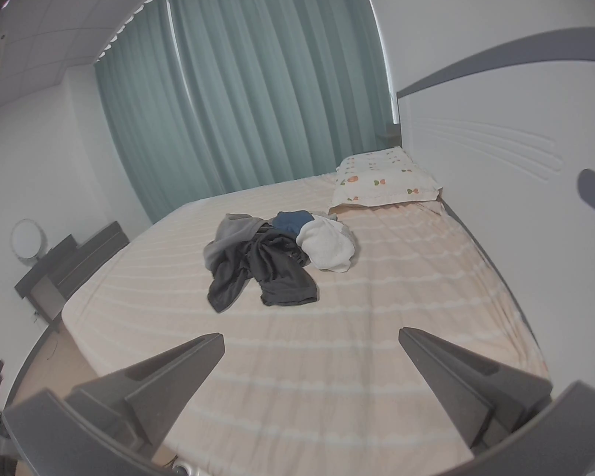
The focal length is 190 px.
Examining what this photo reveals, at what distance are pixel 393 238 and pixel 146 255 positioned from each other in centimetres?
122.0

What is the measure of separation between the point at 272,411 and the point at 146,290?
675mm

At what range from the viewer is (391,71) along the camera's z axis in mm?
955

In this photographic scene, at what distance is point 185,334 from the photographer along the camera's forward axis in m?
0.41

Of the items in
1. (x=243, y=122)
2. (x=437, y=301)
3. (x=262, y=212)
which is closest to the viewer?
(x=437, y=301)

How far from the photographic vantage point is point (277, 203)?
1.01m

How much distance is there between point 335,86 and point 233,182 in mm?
1284

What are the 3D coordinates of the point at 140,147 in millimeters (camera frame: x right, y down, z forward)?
(-1983, -1137, 1876)

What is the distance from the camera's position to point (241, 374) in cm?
30.1

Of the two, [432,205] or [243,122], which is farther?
[243,122]

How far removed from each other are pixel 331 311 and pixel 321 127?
1462 mm

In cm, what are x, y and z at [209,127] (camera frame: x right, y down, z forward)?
(-85.0, -105.3, 158.7)

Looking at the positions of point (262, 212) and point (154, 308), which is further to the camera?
point (262, 212)

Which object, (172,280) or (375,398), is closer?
(375,398)

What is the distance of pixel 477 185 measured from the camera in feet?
1.09

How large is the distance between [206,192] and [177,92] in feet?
3.62

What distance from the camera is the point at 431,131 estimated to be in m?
0.55

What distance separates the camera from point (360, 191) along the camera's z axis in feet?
2.27

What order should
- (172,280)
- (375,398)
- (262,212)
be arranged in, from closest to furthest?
(375,398)
(172,280)
(262,212)

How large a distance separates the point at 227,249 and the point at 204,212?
91.1 centimetres

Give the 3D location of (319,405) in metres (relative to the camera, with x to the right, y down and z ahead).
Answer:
(0.030, 0.251, 0.228)

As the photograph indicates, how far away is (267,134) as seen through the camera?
1526 mm

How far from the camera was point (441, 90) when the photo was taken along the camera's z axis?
15.52 inches
